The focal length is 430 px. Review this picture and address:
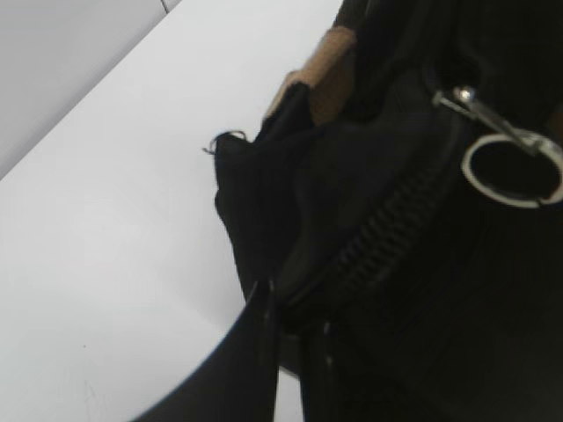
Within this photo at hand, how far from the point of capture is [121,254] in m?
0.325

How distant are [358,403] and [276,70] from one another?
14.12 inches

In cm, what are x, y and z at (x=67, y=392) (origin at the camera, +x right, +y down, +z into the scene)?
(-13.9, 12.4, 27.9)

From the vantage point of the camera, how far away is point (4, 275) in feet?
1.113

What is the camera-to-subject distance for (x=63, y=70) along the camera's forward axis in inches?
17.27

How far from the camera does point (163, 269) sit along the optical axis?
31.2 cm

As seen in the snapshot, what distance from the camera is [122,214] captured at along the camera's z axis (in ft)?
1.132

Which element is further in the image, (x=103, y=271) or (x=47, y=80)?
(x=47, y=80)

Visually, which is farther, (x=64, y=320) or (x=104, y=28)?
(x=104, y=28)

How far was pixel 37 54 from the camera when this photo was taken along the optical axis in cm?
41.3

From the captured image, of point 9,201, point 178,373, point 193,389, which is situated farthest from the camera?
point 9,201

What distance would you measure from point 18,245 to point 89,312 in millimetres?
100

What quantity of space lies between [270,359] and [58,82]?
0.448m

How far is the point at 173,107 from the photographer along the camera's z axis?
39.8 cm

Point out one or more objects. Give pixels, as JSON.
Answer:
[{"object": "small ring", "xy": [513, 168]}]

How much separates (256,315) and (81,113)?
38.9 centimetres

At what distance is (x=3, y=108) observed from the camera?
1.339ft

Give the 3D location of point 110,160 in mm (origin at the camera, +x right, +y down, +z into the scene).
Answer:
(-152, -34, 380)
